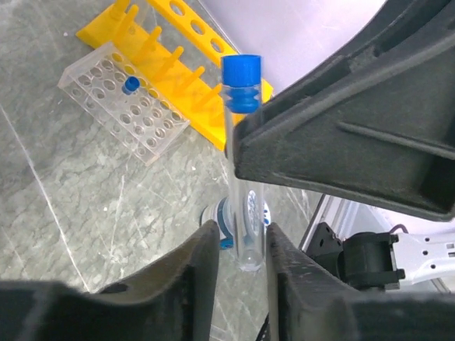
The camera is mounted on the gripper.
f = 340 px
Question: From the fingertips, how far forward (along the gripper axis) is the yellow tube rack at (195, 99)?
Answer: About 0.33 m.

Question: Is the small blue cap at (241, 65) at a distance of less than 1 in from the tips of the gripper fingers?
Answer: No.

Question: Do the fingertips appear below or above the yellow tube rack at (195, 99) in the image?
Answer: Below.

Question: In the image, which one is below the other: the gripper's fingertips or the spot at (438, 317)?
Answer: The spot at (438, 317).

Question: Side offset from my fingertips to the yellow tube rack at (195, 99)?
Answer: Left 0.08 m.

